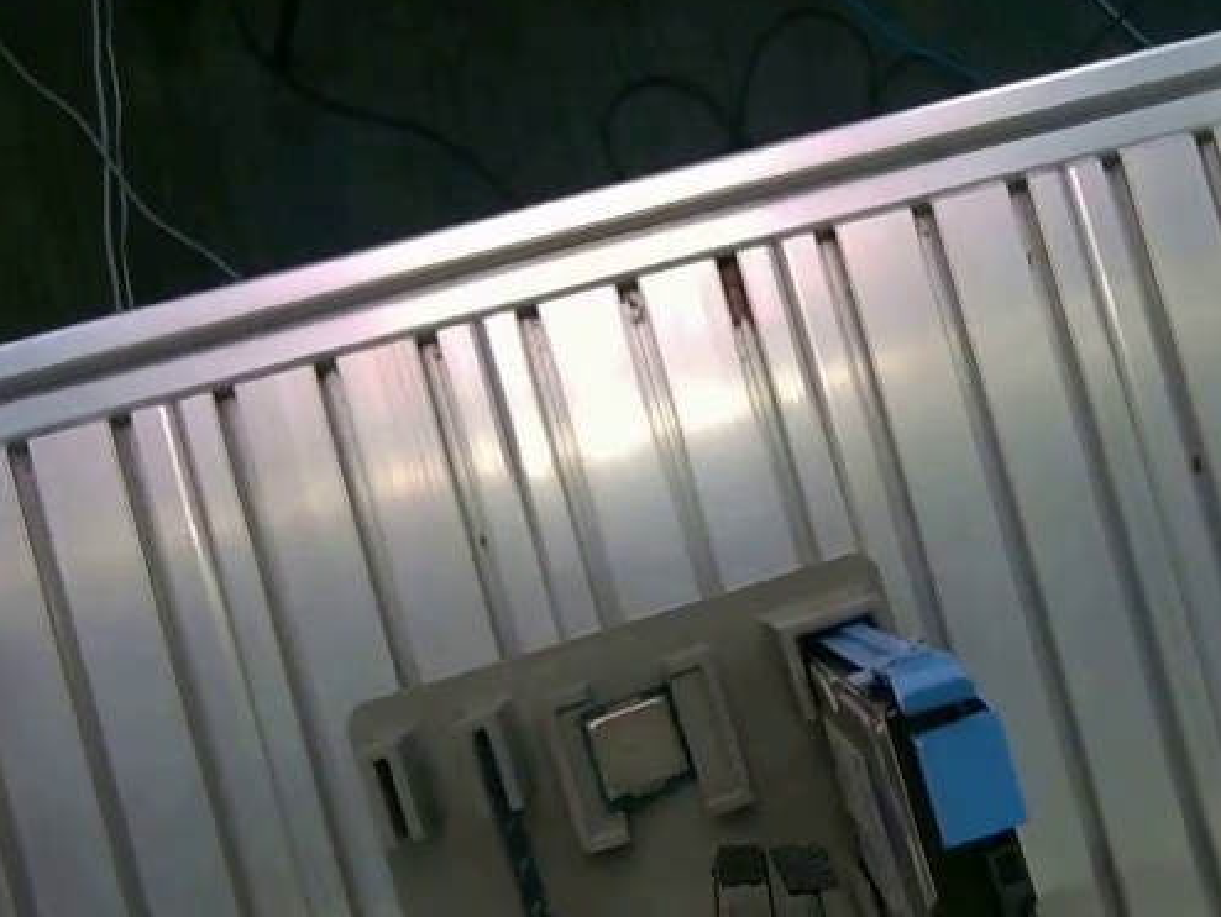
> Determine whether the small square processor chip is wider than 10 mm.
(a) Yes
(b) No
(a) Yes
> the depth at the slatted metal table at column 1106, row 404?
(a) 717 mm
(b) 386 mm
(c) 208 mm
(b) 386 mm
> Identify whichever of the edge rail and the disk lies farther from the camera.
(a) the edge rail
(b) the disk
(a) the edge rail
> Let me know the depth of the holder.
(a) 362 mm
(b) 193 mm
(a) 362 mm
